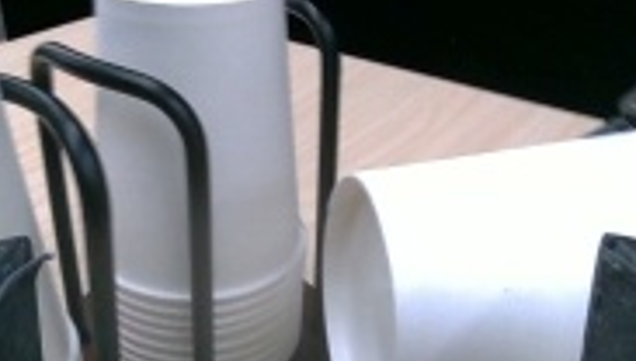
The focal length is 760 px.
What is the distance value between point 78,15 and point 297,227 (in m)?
1.46

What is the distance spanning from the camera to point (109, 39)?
0.21m

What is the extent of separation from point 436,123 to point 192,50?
1.032 feet

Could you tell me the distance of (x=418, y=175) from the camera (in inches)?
5.64

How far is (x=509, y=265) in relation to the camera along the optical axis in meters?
0.13

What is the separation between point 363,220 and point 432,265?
3.2 cm

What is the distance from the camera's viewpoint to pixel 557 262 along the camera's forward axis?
131mm

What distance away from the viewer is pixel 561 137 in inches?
19.31

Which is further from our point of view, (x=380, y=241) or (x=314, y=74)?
(x=314, y=74)

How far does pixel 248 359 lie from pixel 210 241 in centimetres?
6.4

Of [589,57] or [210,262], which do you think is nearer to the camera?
[210,262]

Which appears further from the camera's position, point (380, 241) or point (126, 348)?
point (126, 348)

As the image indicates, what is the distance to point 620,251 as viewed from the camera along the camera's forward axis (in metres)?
0.09

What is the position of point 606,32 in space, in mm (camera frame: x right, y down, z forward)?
(395, -202, 1107)

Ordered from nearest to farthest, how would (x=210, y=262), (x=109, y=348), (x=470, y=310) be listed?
(x=470, y=310), (x=109, y=348), (x=210, y=262)

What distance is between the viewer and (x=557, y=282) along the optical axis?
13.0cm

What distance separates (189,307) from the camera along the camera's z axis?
0.763 ft

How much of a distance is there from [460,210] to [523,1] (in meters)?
1.09

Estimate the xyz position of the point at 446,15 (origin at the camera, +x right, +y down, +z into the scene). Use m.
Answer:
(0.196, -0.256, 1.226)

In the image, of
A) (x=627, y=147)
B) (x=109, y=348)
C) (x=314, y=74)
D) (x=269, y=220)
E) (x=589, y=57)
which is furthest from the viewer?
(x=589, y=57)

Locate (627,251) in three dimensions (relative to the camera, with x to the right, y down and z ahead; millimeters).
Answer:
(35, 8, 91)

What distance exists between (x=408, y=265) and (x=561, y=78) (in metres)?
1.10

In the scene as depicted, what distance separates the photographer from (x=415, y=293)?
127mm
